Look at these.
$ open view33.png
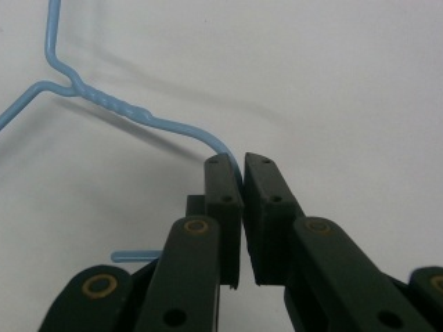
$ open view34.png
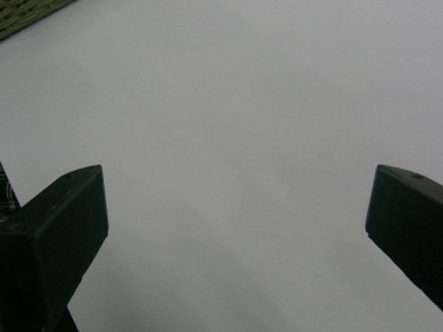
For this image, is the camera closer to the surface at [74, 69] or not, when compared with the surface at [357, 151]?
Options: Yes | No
No

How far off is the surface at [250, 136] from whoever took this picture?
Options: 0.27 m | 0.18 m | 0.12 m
0.27 m

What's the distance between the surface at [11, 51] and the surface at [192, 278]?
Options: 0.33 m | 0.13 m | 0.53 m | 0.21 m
0.33 m

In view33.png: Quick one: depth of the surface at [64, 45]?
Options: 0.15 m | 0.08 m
0.15 m

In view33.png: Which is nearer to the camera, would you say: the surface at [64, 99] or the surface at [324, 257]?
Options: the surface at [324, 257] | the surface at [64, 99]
the surface at [324, 257]

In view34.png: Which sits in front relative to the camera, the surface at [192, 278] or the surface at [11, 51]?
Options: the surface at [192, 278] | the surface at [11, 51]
the surface at [192, 278]

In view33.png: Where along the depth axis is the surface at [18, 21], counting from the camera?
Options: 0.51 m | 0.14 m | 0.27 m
0.14 m

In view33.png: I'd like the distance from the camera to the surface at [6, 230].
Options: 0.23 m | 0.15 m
0.15 m

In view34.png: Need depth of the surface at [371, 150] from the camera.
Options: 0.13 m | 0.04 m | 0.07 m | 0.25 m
0.25 m

